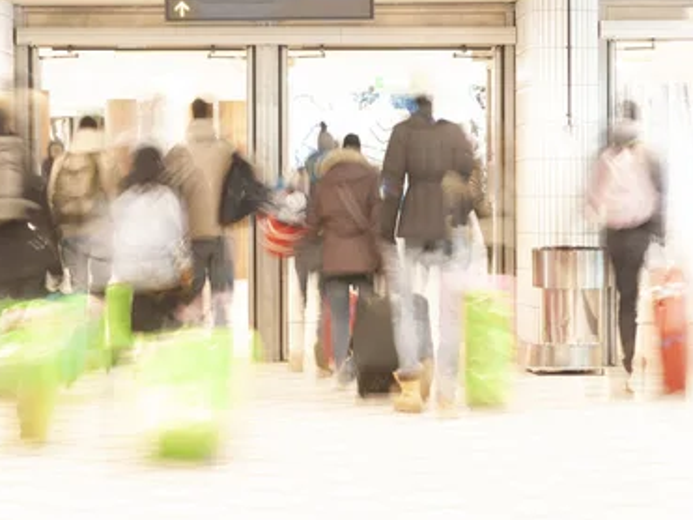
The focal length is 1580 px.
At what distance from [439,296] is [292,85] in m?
4.08

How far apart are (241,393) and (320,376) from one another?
3.63ft

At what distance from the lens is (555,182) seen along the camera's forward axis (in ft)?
40.8

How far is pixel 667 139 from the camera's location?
2109 centimetres

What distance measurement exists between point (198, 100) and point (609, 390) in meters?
3.40

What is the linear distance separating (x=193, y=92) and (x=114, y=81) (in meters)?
0.71

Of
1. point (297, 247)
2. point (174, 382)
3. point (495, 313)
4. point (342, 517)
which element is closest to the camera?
point (342, 517)

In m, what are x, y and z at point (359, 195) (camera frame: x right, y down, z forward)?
(0.08, -0.40, 9.73)

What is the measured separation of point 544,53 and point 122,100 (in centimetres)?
404

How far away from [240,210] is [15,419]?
245 centimetres

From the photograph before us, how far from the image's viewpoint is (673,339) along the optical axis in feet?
33.5

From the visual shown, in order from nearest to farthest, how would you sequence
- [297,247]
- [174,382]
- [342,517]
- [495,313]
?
[342,517], [174,382], [495,313], [297,247]

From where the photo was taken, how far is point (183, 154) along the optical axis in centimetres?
983

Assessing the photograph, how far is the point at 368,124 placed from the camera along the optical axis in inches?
560

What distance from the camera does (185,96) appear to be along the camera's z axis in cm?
1454

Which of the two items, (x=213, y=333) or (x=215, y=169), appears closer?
(x=213, y=333)

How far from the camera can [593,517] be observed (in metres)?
6.26

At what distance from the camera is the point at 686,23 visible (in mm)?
12660

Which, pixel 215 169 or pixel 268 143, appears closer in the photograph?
pixel 215 169

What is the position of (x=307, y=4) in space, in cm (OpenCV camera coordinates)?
(-30, -198, 1223)

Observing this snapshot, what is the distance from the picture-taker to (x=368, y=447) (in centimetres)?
811

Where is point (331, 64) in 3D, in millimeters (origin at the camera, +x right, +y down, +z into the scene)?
(-125, -1638, 13231)

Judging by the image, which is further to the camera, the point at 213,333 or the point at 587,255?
the point at 587,255
